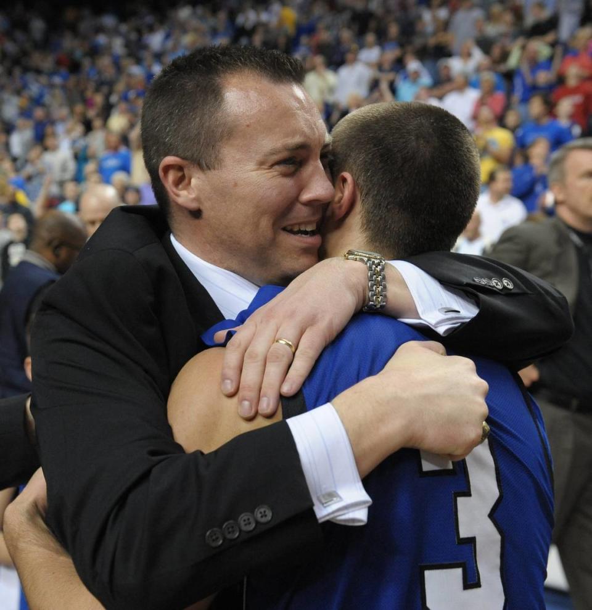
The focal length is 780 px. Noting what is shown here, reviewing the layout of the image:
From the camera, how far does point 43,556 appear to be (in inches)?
54.4

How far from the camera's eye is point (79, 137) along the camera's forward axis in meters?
14.6

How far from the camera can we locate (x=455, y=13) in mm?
12305

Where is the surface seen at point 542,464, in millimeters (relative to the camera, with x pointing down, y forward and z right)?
(278, 1362, 428)

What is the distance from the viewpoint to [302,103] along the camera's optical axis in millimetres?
1637

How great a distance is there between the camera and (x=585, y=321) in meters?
3.46

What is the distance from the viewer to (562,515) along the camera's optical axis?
3383 mm

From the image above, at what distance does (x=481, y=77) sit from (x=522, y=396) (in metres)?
9.57

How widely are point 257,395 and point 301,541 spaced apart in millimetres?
213

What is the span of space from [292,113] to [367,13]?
43.7 feet

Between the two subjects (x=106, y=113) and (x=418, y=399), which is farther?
(x=106, y=113)

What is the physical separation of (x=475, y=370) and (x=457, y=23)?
11876 mm

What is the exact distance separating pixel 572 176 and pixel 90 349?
3.09m

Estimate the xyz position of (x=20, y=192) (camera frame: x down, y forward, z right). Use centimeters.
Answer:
(-176, 1231, -433)

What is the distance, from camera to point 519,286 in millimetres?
1543

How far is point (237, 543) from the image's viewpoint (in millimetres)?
1035

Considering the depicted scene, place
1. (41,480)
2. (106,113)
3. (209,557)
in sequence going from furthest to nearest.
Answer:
(106,113)
(41,480)
(209,557)

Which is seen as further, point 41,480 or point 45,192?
point 45,192

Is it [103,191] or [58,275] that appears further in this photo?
[103,191]

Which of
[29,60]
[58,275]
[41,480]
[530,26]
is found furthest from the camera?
[29,60]

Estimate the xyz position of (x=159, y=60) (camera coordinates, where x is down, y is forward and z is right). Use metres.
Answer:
(-5.39, 17.28, -3.01)

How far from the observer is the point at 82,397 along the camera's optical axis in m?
1.18

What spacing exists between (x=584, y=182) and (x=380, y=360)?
2.85 m
